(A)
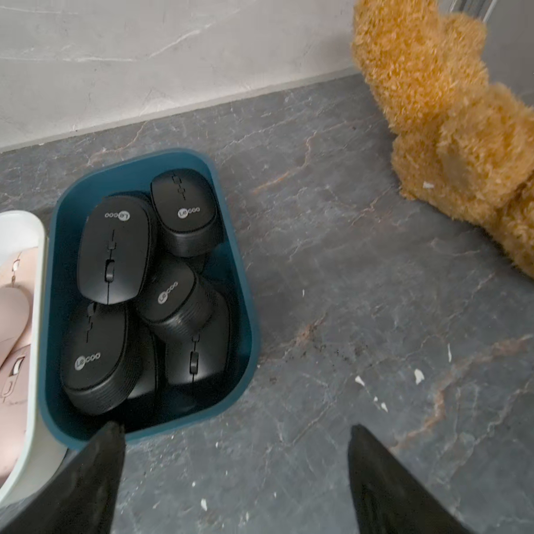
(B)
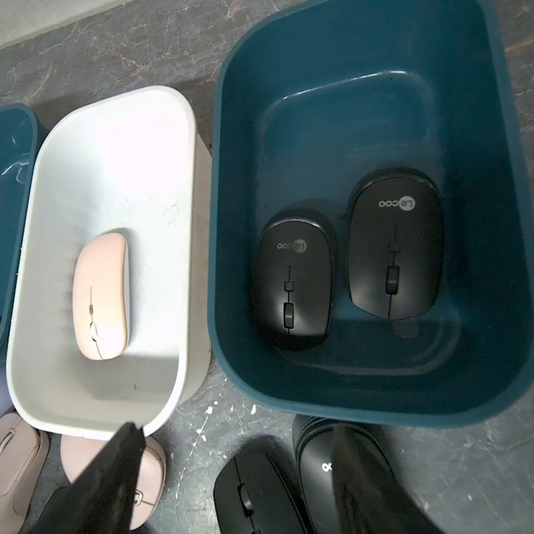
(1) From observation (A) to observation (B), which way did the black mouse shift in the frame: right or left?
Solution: right
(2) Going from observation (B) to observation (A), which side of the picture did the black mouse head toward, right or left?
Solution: left
